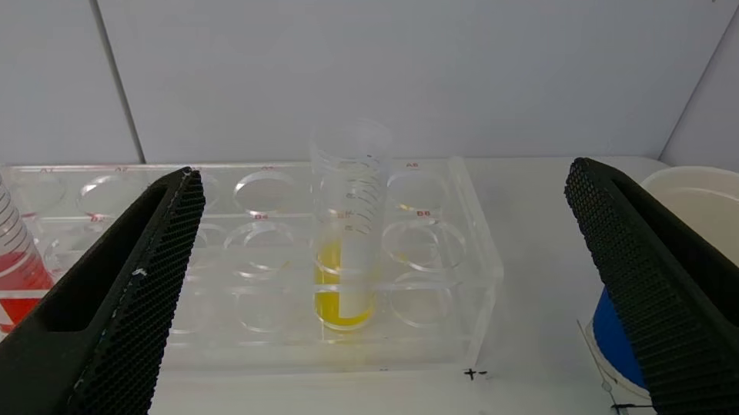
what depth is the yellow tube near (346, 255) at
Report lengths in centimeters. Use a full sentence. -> Measured from the camera, the yellow tube near (346, 255) is 20.9 cm away.
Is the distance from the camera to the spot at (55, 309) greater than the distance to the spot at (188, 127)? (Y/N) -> N
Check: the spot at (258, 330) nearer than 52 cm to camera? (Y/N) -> Y
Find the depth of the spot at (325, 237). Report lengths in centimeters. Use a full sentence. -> In this image, the depth of the spot at (325, 237) is roughly 21.5 cm.
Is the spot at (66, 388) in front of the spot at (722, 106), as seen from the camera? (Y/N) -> Y
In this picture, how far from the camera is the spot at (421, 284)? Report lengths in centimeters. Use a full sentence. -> The estimated depth of the spot at (421, 284) from the camera is 26.3 cm.
